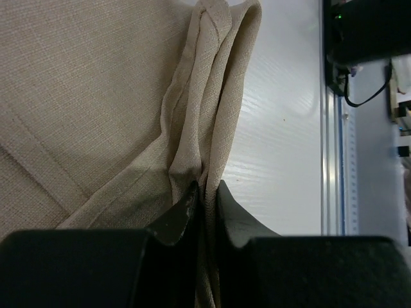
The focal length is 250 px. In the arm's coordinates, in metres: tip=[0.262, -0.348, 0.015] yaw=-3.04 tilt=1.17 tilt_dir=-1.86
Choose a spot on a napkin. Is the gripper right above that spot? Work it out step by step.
Napkin: at (96, 96)
Spot straight below the gripper: (196, 186)
Gap right in the image ~ -0.063 m
Gap up in the image ~ 0.041 m
Image right, in the arm's axes = (cos(yaw), sin(yaw)) = (cos(-3.04), sin(-3.04)) = (-0.995, -0.101)
Image up, in the arm's axes = (-sin(yaw), cos(yaw)) = (0.101, -0.995)
Move = gap right * image right + gap up * image up = -0.063 * (-0.995, -0.101) + 0.041 * (0.101, -0.995) = (0.067, -0.034) m
Goal = tip + move = (0.262, -0.348) + (0.067, -0.034) = (0.329, -0.382) m
Distance to move = sqrt(0.067**2 + (-0.034)**2) = 0.075 m
Lined up (within 0.02 m)? 0.075 >= 0.02, so no
